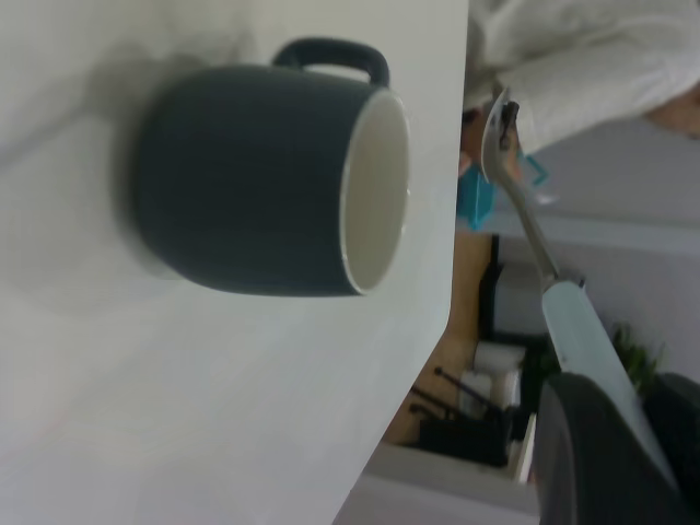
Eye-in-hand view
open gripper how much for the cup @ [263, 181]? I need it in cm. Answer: Around 11.8cm across.
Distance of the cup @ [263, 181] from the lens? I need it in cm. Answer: 23.8cm from the camera.
